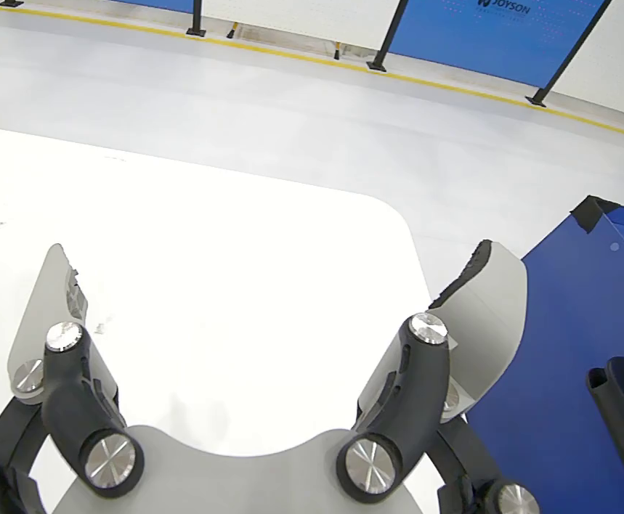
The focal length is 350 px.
Is the distance from the camera to the surface at x=207, y=338 smaller than the distance from the camera to the surface at x=325, y=263? Yes or no? yes
Depth reading at the surface at x=8, y=346? (in m) Roughly is fine. 0.2 m
Does the surface at x=193, y=39 lie farther from the camera than the surface at x=104, y=117? Yes or no? yes
how far away is the surface at x=117, y=10 from the camera in this shot
(in m) Roughly is fine. 2.1 m
What's the z-distance of the surface at x=280, y=150 from the camera? (in m) Roughly is fine. 1.6 m
Measure the surface at x=280, y=150 to the surface at x=325, y=263, straight line. (in m) Roughly is fine. 1.4 m
Estimate how far the surface at x=104, y=117 lies from the surface at x=8, y=346 in the physical scene. (in m) Roughly is fine. 1.6 m
